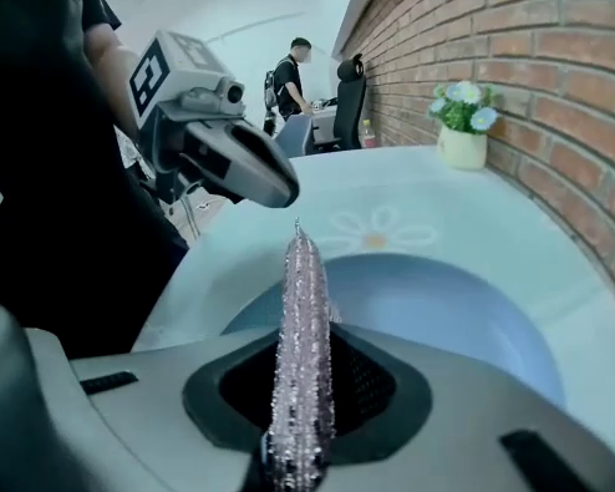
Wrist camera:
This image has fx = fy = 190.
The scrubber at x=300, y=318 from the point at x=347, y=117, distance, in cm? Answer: About 141.1 cm apart.
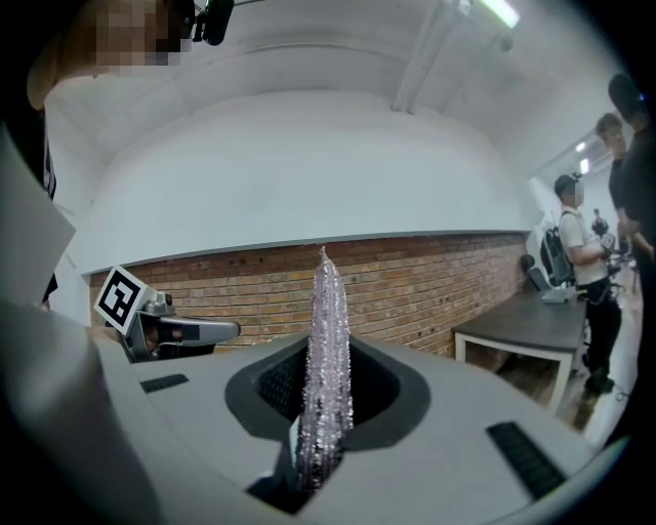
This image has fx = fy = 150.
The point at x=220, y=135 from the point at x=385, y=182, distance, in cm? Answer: About 124.7 cm apart.
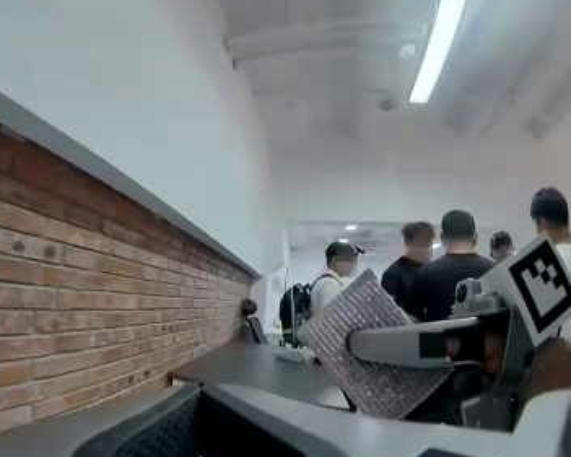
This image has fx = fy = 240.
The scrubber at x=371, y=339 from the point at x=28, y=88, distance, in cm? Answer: About 59.0 cm apart.
